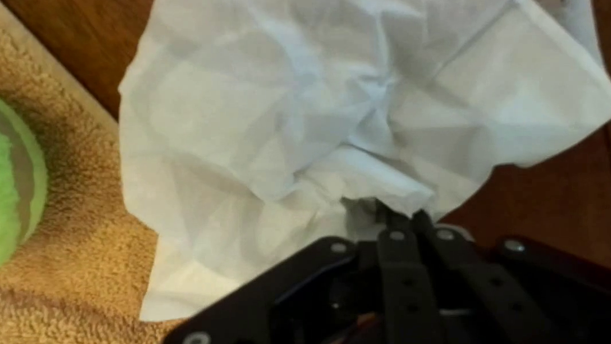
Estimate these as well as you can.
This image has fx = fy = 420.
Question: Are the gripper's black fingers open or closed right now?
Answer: Closed, or nearly so

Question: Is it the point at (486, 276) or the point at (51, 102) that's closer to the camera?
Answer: The point at (486, 276).

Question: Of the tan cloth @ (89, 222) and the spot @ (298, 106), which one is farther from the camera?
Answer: The tan cloth.

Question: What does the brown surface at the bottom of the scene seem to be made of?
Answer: Dark, reddish-brown wood

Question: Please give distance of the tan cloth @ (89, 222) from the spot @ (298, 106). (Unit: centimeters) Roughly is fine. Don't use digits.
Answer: Nine centimetres.

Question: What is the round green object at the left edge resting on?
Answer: The round green object is on the tan, fuzzy cloth.

